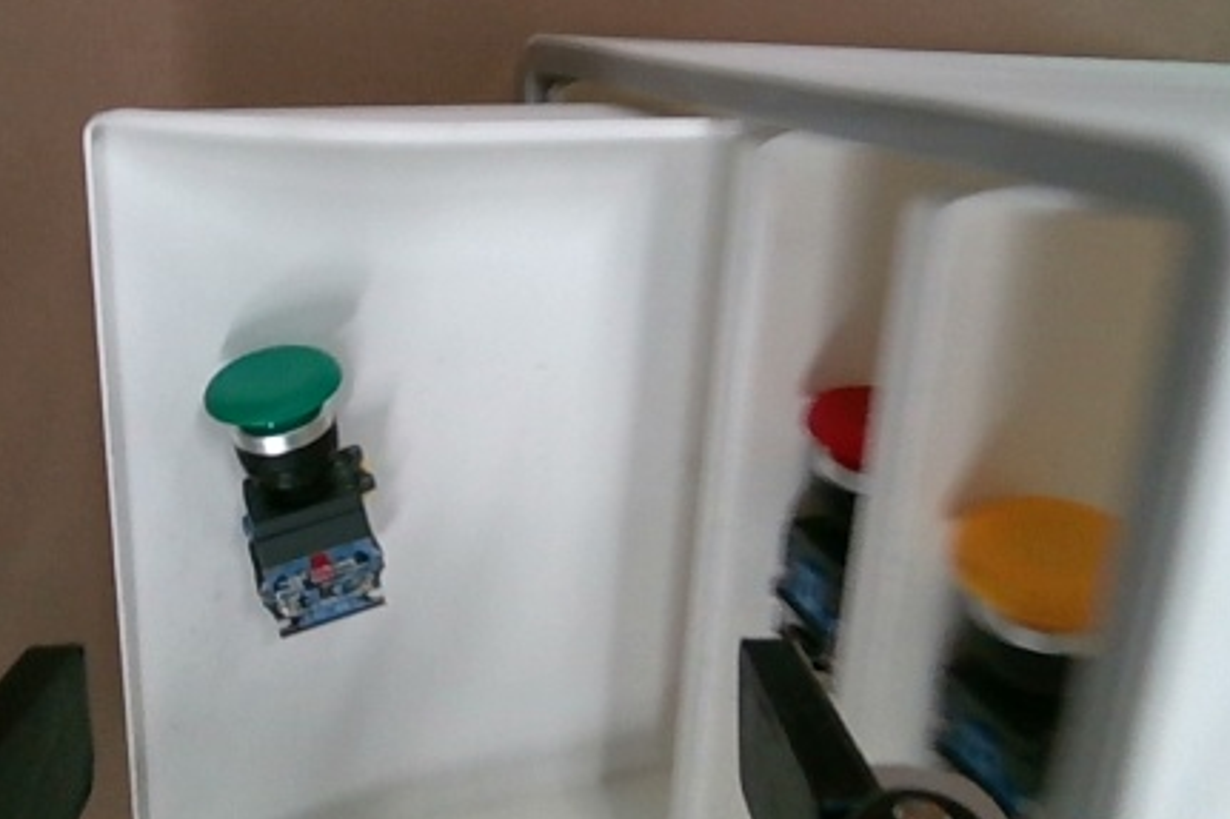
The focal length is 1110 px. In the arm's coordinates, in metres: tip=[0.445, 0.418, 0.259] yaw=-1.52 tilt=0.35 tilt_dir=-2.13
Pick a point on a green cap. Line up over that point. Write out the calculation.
Green cap: pixel (272, 389)
Spot straight below the gripper: (276, 296)
Offset right in the image ~ -0.005 m
Offset up in the image ~ -0.020 m
Image right, in the arm's axes = (cos(yaw), sin(yaw)) = (cos(-1.52), sin(-1.52)) = (0.051, -0.999)
Image up, in the arm's axes = (-sin(yaw), cos(yaw)) = (0.999, 0.051)
Move = offset right * image right + offset up * image up = -0.005 * (0.051, -0.999) + (-0.020) * (0.999, 0.051) = (-0.020, 0.004) m
Target = tip + move = (0.445, 0.418) + (-0.020, 0.004) = (0.425, 0.422) m
Length of the move = sqrt((-0.020)**2 + 0.004**2) = 0.02040 m
Lined up before the move (within 0.02 m)? 0.02040 >= 0.02, so no
